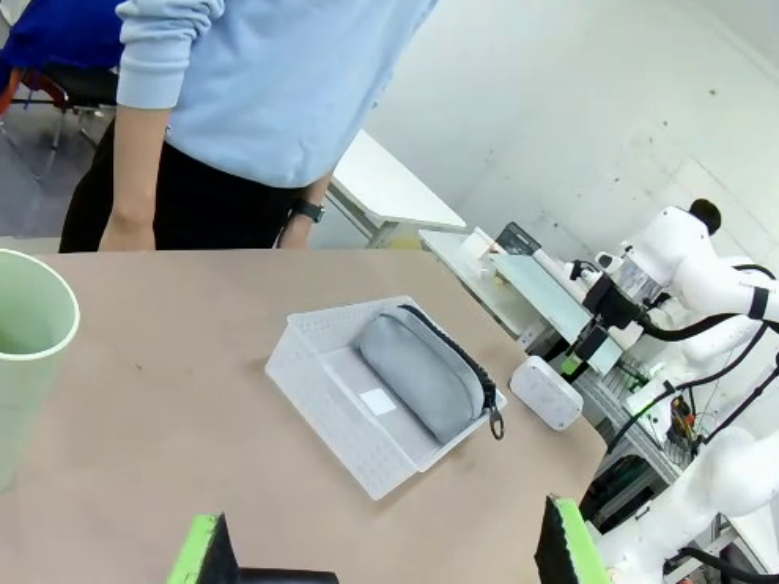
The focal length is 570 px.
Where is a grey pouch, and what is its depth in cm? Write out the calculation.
Location: (428, 370)
Edge pixels: (378, 316), (474, 420)
Size in the image = sqrt((474 - 378)^2 + (420 - 316)^2) = 142 px
Actual size: about 18.5 cm
Distance from the camera = focal length * actual size / size in the image = 570 * 18.5 / 142 = 74.3 cm
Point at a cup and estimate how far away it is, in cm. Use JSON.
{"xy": [5, 307], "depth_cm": 31.6}
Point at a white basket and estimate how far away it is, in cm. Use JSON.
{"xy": [317, 365], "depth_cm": 58.0}
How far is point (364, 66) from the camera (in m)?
0.777
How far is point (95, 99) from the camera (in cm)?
201.3
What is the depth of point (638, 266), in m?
0.839
